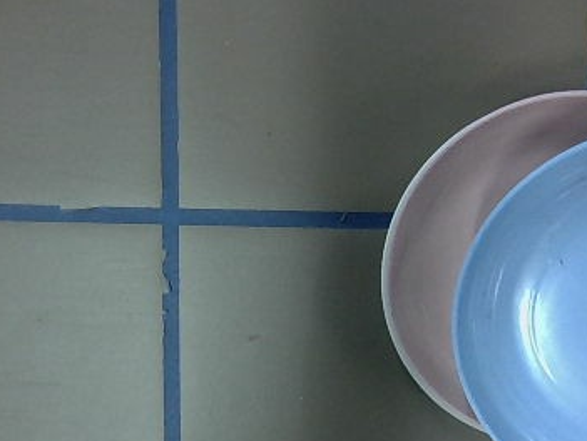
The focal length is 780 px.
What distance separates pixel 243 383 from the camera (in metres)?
0.47

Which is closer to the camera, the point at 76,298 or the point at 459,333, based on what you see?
the point at 459,333

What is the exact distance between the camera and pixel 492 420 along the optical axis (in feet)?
1.29

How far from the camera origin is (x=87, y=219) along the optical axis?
0.46m

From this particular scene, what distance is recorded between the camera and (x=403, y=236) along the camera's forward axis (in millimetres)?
432

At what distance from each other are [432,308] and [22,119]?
0.848 feet

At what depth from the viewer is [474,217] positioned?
444 millimetres

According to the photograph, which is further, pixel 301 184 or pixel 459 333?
pixel 301 184

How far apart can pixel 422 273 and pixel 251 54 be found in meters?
0.16

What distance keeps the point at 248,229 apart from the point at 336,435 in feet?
0.46

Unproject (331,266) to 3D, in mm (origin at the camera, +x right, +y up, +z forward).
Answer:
(23, -27, 458)

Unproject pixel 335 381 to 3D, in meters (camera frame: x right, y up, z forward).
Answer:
(0.026, -0.098, 0.467)

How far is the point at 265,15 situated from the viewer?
442 mm

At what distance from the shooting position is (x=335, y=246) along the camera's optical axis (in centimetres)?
45.7

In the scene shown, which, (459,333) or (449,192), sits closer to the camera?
(459,333)

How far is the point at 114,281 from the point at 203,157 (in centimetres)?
9.1

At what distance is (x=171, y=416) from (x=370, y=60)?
24.3cm

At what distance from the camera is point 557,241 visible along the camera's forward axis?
0.41m

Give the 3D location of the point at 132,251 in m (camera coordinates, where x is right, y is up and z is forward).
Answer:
(-0.095, -0.018, 0.459)

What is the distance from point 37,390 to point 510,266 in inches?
11.37

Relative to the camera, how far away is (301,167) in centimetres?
45.2
